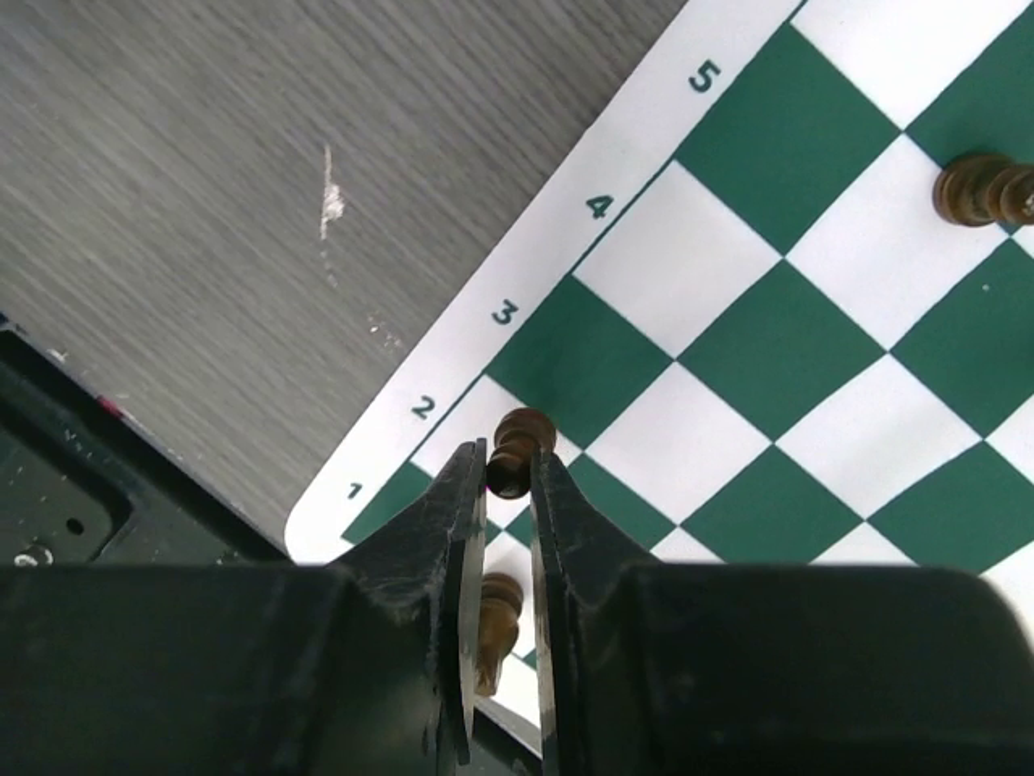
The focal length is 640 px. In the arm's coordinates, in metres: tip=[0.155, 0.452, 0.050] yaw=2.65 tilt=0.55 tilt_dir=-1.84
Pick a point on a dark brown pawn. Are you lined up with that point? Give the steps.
Dark brown pawn: at (525, 429)
Where the gripper would land: (511, 453)
Error right in the image ≈ 0.003 m
Error up in the image ≈ 0.001 m
Image right, in the arm's axes = (cos(yaw), sin(yaw)) = (cos(2.65), sin(2.65)) = (-0.882, 0.472)
Image up, in the arm's axes = (-sin(yaw), cos(yaw)) = (-0.472, -0.882)
Move = error right × image right + error up × image up = 0.003 × (-0.882, 0.472) + 0.001 × (-0.472, -0.882) = (-0.003, 0.001) m
Goal = tip + move = (0.155, 0.452) + (-0.003, 0.001) = (0.152, 0.453) m
Distance to move = √((-0.003)² + 0.001²) = 0.003 m
Lined up (within 0.02 m)? 0.003 < 0.02, so yes
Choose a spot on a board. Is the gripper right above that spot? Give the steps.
Board: at (777, 362)
Where the gripper would land: (511, 453)
Error right in the image ≈ 0.067 m
Error up in the image ≈ 0.018 m
Image right, in the arm's axes = (cos(yaw), sin(yaw)) = (cos(2.65), sin(2.65)) = (-0.882, 0.472)
Image up, in the arm's axes = (-sin(yaw), cos(yaw)) = (-0.472, -0.882)
Move = error right × image right + error up × image up = 0.067 × (-0.882, 0.472) + 0.018 × (-0.472, -0.882) = (-0.068, 0.016) m
Goal = tip + move = (0.155, 0.452) + (-0.068, 0.016) = (0.087, 0.468) m
Distance to move = √((-0.068)² + 0.016²) = 0.070 m
Lined up (within 0.02 m)? 0.070 ≥ 0.02, so no
